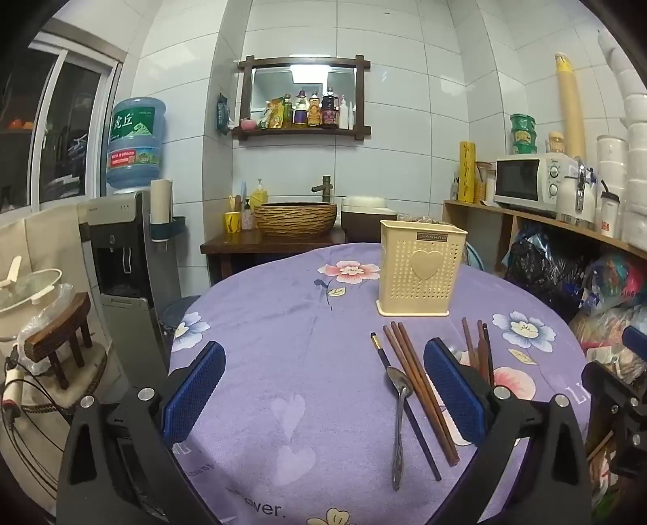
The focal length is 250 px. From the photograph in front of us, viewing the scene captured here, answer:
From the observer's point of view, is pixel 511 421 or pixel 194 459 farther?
pixel 194 459

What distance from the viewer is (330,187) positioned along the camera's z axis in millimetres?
1272

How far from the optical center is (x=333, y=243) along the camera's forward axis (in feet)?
3.128

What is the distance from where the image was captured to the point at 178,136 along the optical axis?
0.837 meters

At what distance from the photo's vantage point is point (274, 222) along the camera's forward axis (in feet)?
3.214

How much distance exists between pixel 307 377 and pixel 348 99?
1447 mm

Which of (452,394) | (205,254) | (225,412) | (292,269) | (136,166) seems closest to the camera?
(452,394)

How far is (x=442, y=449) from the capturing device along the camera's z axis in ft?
0.531

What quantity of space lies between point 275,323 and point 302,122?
115.7 centimetres

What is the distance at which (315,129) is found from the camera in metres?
1.152

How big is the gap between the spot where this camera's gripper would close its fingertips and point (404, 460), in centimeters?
14.9

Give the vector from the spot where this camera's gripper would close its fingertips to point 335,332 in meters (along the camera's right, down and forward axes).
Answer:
(0.017, 0.056, 0.229)

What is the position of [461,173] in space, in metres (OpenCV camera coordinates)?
(0.770, -0.549, 1.163)

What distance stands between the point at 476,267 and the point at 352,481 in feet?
4.188

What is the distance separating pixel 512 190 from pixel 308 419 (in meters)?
1.214

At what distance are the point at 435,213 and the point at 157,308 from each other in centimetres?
157.4

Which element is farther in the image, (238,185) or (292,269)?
(238,185)

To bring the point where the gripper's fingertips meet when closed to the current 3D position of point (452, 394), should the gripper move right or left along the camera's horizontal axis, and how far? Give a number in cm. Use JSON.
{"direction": "right", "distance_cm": 4.9}

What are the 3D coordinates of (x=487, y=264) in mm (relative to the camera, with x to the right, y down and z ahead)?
(934, -37, 1197)

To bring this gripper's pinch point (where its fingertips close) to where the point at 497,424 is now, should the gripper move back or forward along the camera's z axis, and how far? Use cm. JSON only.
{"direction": "back", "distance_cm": 8.3}

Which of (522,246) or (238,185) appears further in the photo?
(238,185)

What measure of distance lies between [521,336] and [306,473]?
39.6 cm

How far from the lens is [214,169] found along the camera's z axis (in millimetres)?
1023

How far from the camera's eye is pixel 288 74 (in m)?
1.111

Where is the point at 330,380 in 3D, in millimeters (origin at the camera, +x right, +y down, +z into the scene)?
(7, 124, 263)

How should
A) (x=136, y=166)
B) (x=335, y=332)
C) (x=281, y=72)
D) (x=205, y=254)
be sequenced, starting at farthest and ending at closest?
(x=281, y=72)
(x=205, y=254)
(x=136, y=166)
(x=335, y=332)

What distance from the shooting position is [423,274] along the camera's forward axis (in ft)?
1.242
